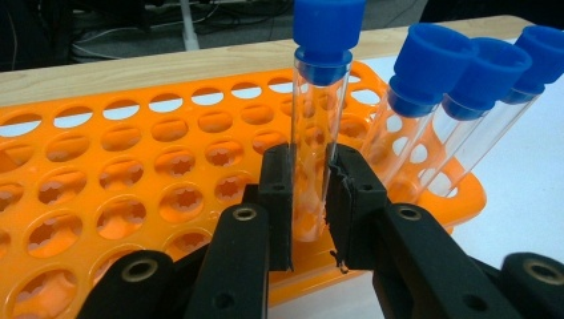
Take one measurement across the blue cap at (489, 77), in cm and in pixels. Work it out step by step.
Actual size ≈ 2.1 cm
Opposite edges: (472, 118), (505, 43)
Size in pixels = √((505 − 472)² + (118 − 43)²) = 82 px
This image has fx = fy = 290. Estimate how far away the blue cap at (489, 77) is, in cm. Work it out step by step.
Depth = focal length × actual size ÷ size in pixels = 290 × 2.1 ÷ 82 = 7.4 cm
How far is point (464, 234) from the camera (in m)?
0.170
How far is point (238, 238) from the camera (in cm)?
6.3
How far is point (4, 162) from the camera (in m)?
0.130
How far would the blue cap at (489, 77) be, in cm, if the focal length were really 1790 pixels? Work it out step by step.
Depth = focal length × actual size ÷ size in pixels = 1790 × 2.1 ÷ 82 = 45.8 cm
